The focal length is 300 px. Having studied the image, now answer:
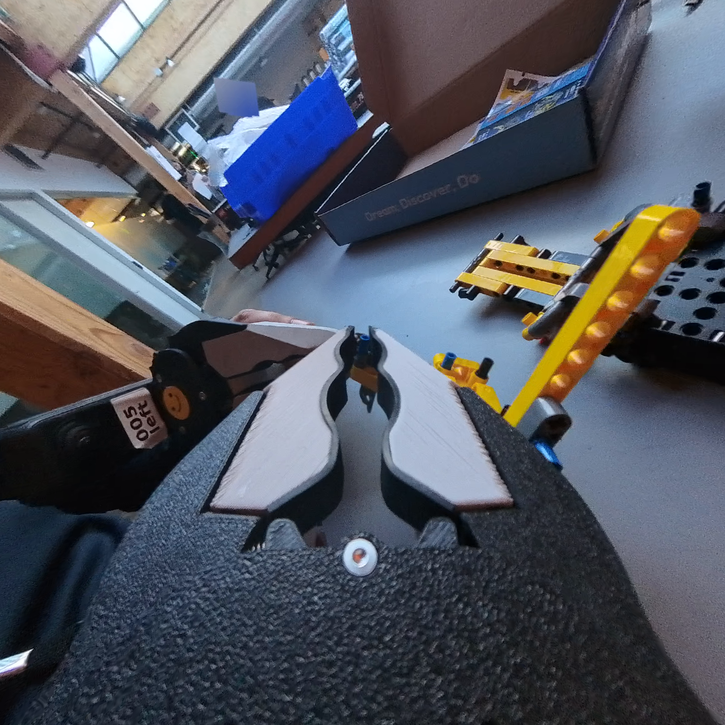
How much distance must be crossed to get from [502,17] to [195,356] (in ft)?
1.657

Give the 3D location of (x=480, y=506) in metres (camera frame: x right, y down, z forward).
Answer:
(0.025, 0.030, 0.064)

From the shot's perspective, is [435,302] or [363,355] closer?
[363,355]

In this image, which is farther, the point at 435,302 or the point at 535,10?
the point at 535,10

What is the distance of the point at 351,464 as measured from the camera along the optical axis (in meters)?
0.211

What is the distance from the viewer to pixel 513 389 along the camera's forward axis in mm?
170

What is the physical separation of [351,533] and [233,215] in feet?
3.214

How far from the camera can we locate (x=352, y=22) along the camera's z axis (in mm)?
446

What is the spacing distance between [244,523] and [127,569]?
2.0cm

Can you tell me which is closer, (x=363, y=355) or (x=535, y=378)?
(x=535, y=378)

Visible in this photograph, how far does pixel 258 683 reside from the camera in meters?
0.039

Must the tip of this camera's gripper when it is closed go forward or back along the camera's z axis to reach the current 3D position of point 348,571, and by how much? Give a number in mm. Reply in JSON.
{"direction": "back", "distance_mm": 103}

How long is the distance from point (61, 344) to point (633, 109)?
955 mm

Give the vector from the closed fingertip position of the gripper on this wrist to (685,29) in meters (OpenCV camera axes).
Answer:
(0.282, -0.277, 0.113)

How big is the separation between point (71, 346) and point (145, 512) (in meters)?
0.824

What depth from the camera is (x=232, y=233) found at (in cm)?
97.4

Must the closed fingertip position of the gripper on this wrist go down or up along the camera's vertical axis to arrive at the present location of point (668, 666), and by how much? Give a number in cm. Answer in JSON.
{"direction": "down", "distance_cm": 5.7}

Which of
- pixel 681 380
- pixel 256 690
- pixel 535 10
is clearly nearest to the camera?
pixel 256 690

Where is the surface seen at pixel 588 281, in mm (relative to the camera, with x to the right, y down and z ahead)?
(124, -44, 166)

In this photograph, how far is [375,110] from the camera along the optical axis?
48.7 centimetres

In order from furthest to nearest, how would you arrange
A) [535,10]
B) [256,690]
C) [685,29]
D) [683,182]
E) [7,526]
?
1. [535,10]
2. [685,29]
3. [7,526]
4. [683,182]
5. [256,690]

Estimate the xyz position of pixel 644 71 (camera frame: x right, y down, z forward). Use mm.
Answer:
(247, -255, 266)

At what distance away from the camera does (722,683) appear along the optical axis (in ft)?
0.273

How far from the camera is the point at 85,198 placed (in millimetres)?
4803

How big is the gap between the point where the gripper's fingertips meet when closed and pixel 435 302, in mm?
128

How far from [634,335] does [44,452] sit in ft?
0.889

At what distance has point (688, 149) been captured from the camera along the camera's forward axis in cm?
19.1
